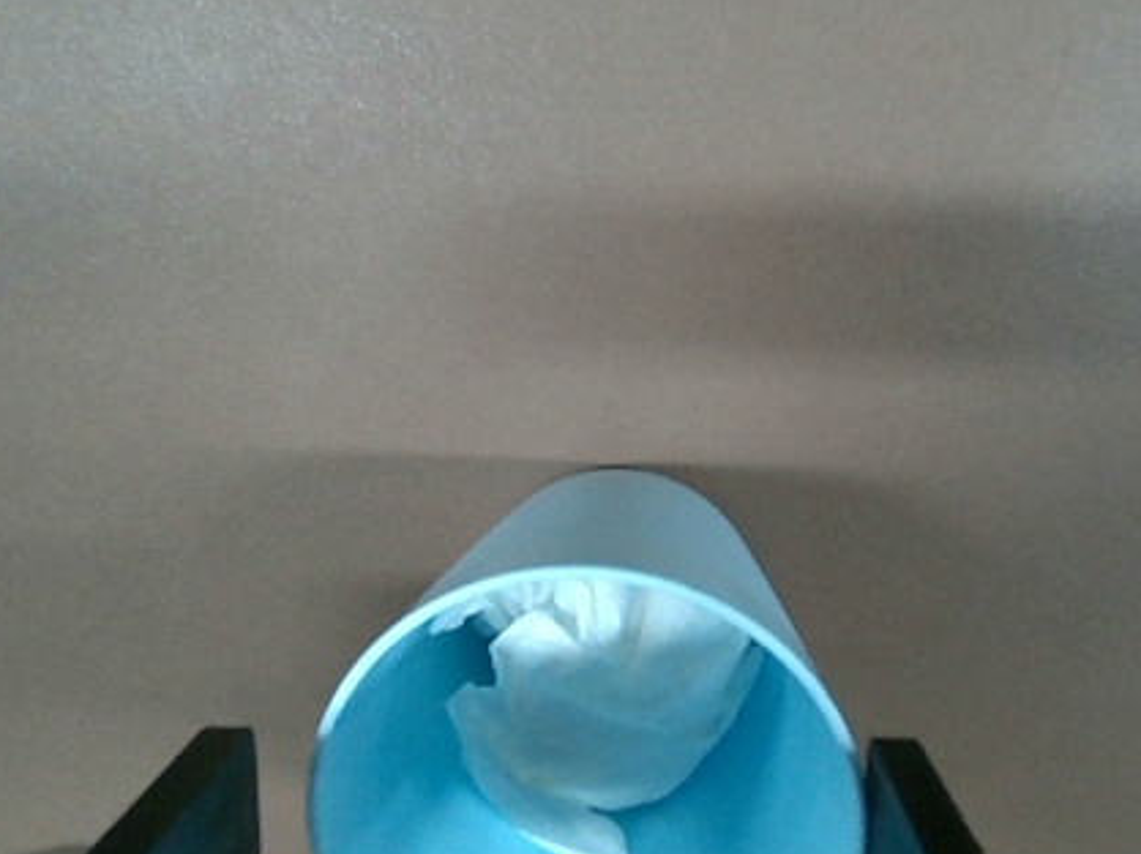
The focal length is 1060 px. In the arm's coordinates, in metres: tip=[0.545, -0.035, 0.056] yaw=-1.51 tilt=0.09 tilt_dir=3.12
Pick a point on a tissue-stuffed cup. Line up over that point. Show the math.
Tissue-stuffed cup: at (590, 795)
Where the gripper would land: (572, 712)
Error right in the picture ≈ 0.003 m
Error up in the picture ≈ -0.015 m
Picture right, in the arm's axes = (cos(yaw), sin(yaw)) = (cos(-1.51), sin(-1.51)) = (0.061, -0.998)
Picture up, in the arm's axes = (-sin(yaw), cos(yaw)) = (0.998, 0.061)
Move = error right × picture right + error up × picture up = 0.003 × (0.061, -0.998) + (-0.015) × (0.998, 0.061) = (-0.015, -0.004) m
New position = tip + move = (0.545, -0.035) + (-0.015, -0.004) = (0.530, -0.039) m
Distance to move = √((-0.015)² + (-0.004)²) = 0.016 m
Lined up to begin with (within 0.02 m)? 0.016 < 0.02, so yes
